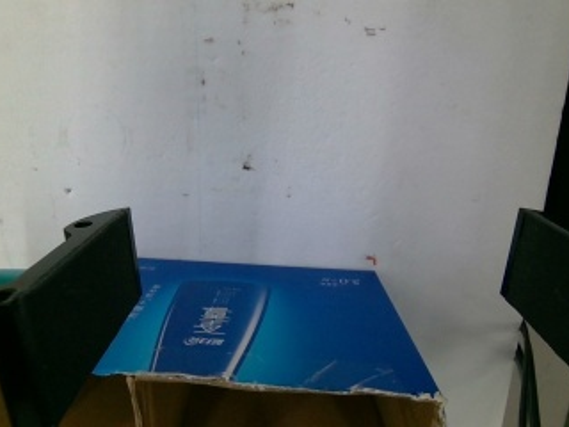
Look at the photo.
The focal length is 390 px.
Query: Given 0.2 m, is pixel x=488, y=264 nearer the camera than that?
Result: no
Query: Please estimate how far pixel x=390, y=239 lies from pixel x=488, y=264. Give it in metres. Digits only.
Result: 0.091
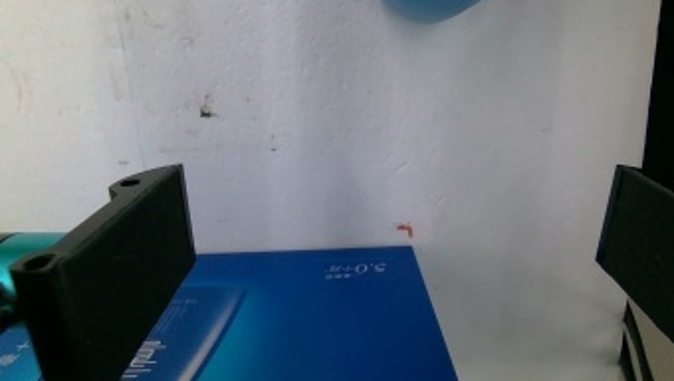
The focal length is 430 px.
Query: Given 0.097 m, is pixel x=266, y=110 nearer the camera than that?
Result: no
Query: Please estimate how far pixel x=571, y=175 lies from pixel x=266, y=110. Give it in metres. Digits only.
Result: 0.184
